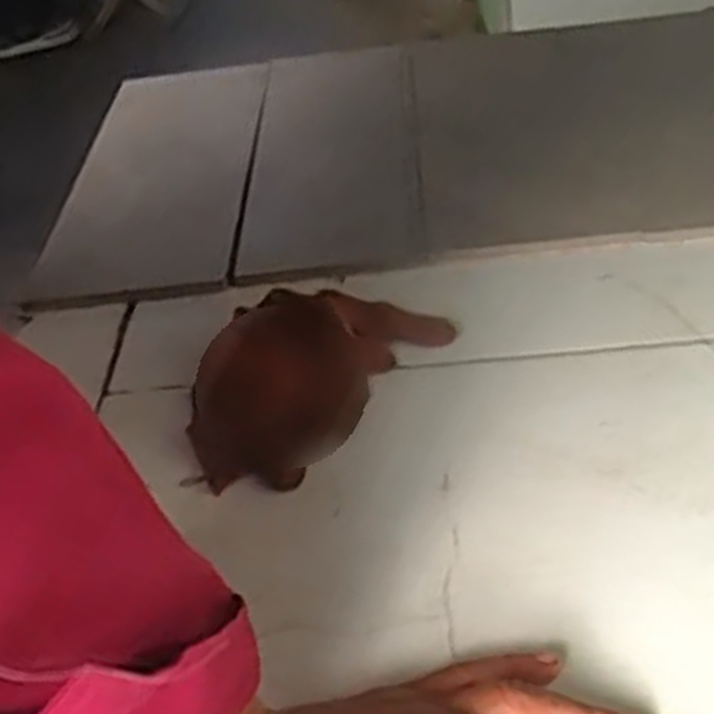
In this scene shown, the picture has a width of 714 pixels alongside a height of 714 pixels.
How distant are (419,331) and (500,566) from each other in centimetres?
18.1

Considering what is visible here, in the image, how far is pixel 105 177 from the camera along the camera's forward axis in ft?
2.82

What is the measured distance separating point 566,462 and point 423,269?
0.19 meters

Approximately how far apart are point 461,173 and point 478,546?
40.1cm

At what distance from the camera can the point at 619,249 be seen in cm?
66.7

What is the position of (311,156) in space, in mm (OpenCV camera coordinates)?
(-36, -159, 863)

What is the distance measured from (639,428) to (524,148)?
351 mm

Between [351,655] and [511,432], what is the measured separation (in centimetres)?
15.9

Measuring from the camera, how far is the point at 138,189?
33.28 inches

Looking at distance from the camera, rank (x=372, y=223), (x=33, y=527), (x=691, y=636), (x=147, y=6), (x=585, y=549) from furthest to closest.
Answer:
(x=147, y=6) → (x=372, y=223) → (x=585, y=549) → (x=691, y=636) → (x=33, y=527)

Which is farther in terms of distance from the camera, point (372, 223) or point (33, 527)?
point (372, 223)

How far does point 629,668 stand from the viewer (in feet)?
1.38

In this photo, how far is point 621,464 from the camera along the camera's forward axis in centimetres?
52.2

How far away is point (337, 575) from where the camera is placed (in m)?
0.49

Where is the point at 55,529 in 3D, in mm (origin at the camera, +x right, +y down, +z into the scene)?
(-84, 48, 300)

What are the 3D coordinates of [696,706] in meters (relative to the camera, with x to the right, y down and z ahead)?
(0.132, 0.135, 0.406)

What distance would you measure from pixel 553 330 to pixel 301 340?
14.8 cm

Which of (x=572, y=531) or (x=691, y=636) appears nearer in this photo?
(x=691, y=636)

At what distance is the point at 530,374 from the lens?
0.59 m

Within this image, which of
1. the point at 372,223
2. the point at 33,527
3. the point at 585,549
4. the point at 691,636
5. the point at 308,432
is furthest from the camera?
the point at 372,223

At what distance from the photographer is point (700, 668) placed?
418 millimetres

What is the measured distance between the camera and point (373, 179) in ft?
2.70
